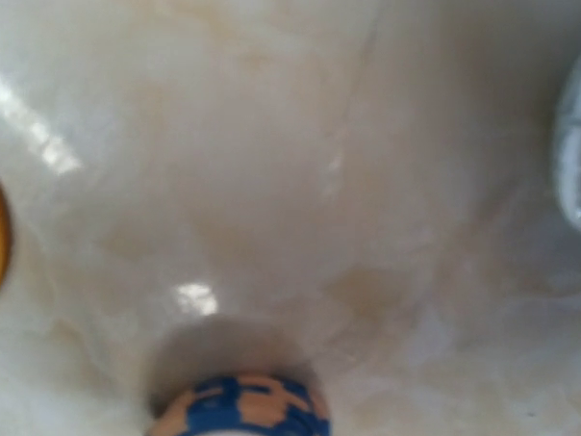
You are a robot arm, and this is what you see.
Q1. Guess how far the spot at pixel (21, 417) is from the lens. [inches]
A1. 4.2

Q2. Along the viewing direction, how far away is the loose chip at pixel (239, 420), in inches?
A2. 3.7

Q3. What's the range from the camera to the spot at pixel (177, 417), in inches?
A3. 3.8

Q4. What is the Euclidean distance between the spot at pixel (497, 218) and the spot at pixel (21, 417), in inches?
A4. 4.8

Q5. How far off is the spot at pixel (405, 397) from whoever took this picture, in inches?
A5. 4.8

